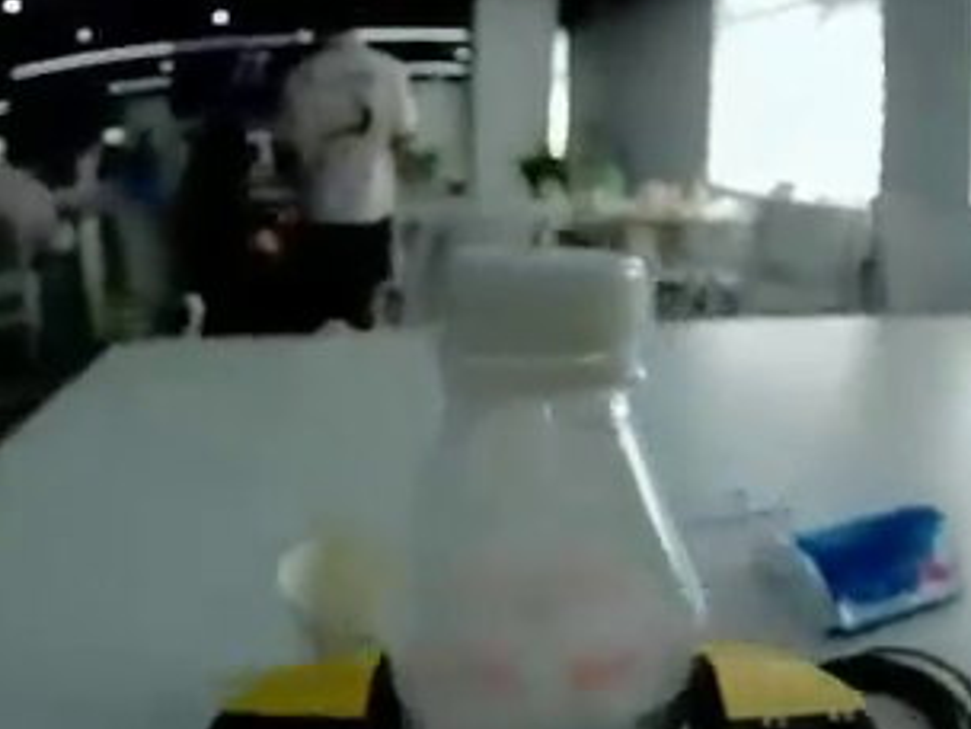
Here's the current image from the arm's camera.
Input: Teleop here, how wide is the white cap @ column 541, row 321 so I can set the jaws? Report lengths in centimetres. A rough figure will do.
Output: about 2 centimeters
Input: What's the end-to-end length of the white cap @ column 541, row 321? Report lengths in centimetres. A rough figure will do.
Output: about 3 centimeters
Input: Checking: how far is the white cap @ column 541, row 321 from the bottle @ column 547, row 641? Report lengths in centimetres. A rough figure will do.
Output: about 4 centimeters
